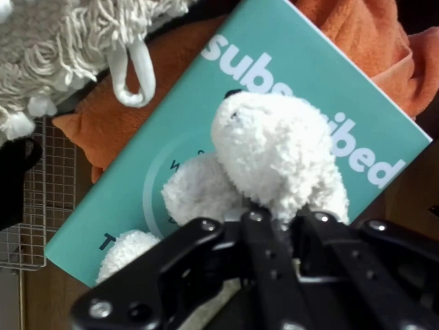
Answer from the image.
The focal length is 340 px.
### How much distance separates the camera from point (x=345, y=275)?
It's about 0.091 metres away.

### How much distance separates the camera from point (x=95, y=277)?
It's about 0.247 metres away.

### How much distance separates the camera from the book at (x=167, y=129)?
It's about 0.224 metres away.

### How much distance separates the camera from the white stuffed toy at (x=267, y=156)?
It's about 0.141 metres away.

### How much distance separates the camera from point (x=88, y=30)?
It's about 0.160 metres away.

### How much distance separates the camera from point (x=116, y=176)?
It's about 0.230 metres away.

